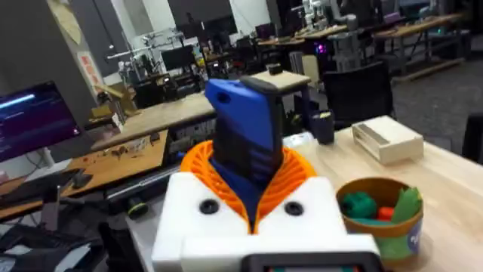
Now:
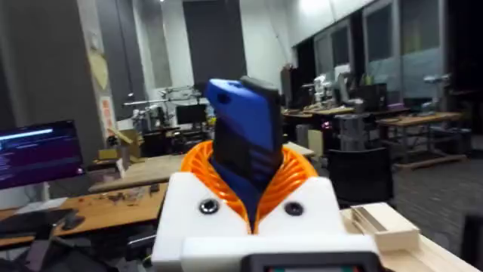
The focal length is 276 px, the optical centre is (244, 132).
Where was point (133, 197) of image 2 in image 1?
[136, 149]
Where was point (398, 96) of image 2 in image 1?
[394, 5]
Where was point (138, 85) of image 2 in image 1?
[117, 34]
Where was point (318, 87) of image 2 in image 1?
[308, 8]
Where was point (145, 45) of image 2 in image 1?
out of view
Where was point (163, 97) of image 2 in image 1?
[146, 44]
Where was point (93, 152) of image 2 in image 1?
[86, 111]
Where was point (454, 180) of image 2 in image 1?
[453, 86]
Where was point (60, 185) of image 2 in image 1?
[61, 148]
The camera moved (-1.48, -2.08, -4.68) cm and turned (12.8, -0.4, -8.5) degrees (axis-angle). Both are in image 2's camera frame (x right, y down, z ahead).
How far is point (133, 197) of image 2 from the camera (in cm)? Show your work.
Match in image 1: (136, 149)
Lens distortion: small
With the camera's turn undone = (136, 149) rotated by (-12.8, 0.4, 8.5) degrees = (129, 196)
Shift in x = 129 − 133 = -4 px, too small to triangulate
Depth ≈ 187.5 cm
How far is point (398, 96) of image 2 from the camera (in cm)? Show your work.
Match in image 1: (394, 5)
Lens distortion: small
With the camera's turn undone = (394, 5) rotated by (-12.8, 0.4, 8.5) degrees = (399, 95)
Shift in x = 399 − 398 = 1 px, too small to triangulate
Depth ≈ 479.9 cm
